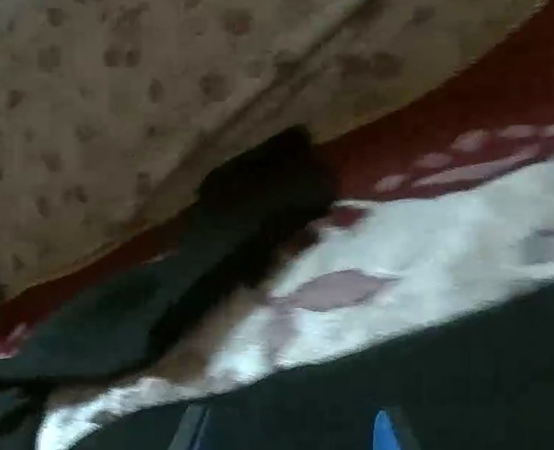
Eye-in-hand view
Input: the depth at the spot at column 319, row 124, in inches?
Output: It's roughly 14.4 inches from the lens.
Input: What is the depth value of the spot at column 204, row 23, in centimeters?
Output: Depth: 36.7 centimeters.
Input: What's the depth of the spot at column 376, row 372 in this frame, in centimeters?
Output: I'd say 16.1 centimeters.
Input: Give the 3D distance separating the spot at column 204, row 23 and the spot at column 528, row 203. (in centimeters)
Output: Straight line: 30.0 centimeters.
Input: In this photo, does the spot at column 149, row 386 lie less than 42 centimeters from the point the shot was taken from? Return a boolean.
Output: True
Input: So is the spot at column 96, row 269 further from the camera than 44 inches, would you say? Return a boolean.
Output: False
